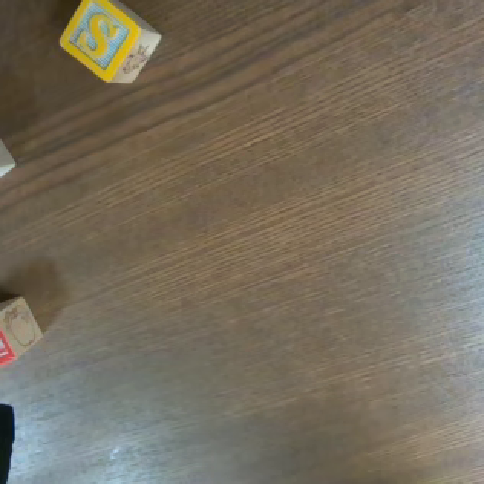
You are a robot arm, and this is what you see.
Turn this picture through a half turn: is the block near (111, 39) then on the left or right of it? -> right
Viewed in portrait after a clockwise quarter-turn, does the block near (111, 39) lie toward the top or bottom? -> top
